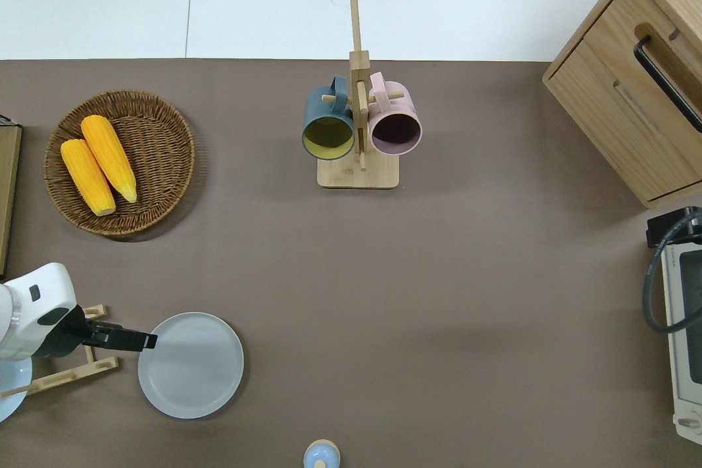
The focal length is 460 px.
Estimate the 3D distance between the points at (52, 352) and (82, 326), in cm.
4.3
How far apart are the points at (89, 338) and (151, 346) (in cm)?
9.5
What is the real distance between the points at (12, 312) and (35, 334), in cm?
3.6
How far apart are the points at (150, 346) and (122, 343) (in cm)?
6.7
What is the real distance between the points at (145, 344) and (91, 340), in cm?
7.9
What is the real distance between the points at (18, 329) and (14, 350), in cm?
2.9
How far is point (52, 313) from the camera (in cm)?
53.5
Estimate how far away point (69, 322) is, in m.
0.59
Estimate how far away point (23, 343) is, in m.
0.53
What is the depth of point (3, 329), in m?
0.51
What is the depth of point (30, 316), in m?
0.53
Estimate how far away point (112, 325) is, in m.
0.65
